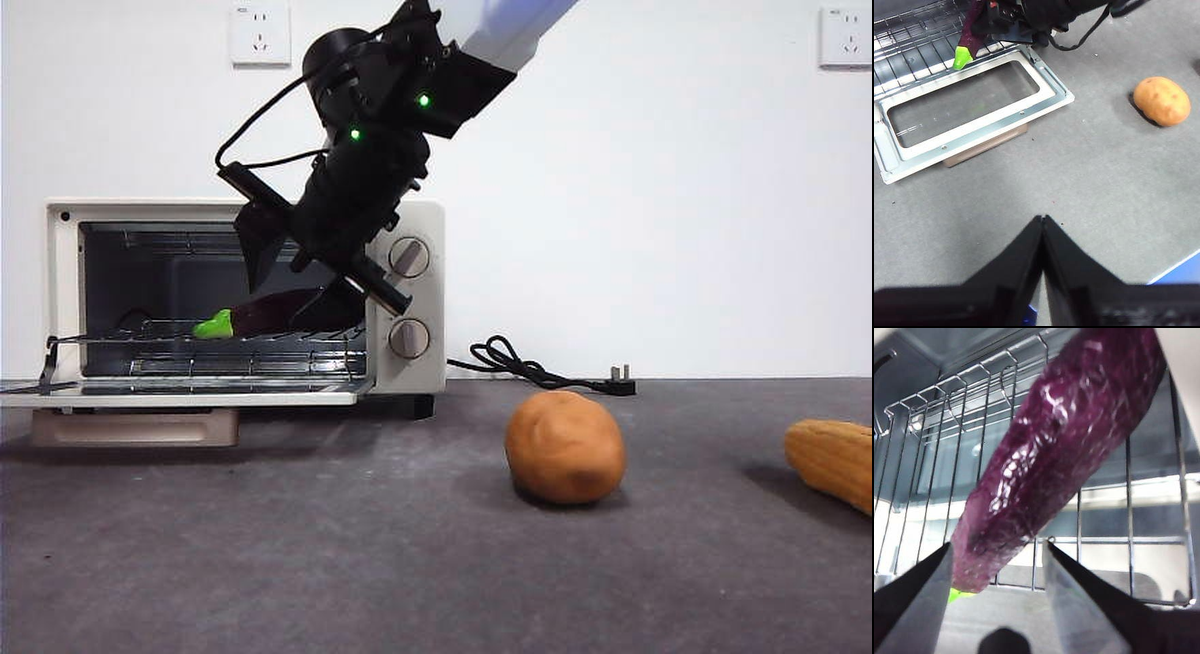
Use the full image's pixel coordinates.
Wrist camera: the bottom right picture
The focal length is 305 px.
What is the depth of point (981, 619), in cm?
25.2
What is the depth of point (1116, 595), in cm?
8.8
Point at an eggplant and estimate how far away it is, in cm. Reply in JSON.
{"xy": [1063, 443], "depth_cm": 11.1}
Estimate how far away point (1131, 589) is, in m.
0.18
